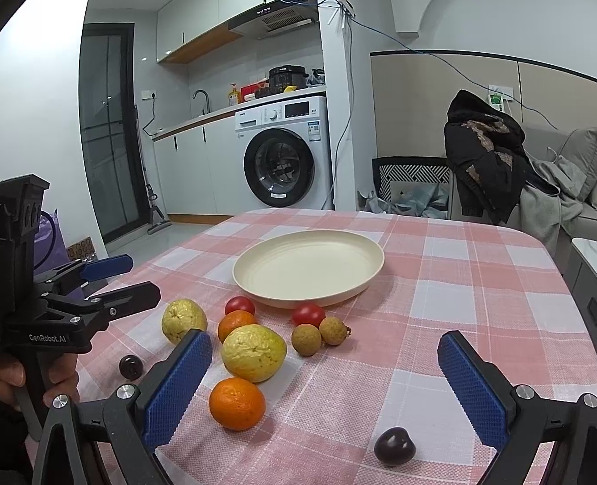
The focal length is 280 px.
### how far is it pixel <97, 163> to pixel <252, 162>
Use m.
Approximately 1.669m

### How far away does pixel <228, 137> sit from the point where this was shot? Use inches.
Approximately 75.8in

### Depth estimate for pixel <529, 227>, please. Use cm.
Approximately 89.1cm

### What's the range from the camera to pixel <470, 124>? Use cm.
Approximately 97.9cm

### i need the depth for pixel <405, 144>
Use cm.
Approximately 194.1cm

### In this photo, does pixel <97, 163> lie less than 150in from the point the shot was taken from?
Yes

